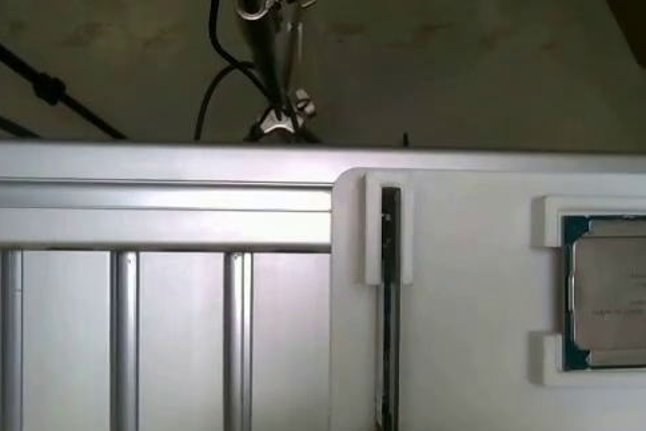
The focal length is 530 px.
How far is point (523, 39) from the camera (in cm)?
107.5
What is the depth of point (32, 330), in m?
0.181
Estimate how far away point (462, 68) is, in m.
1.060
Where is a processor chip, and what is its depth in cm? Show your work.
Pixel: (626, 263)
Edges: (627, 216), (627, 366)
Size in the image = 366 - 216 = 150 px
Actual size ≈ 5.0 cm
Distance = focal length · actual size / size in the image = 530 · 5.0 / 150 = 17.7 cm
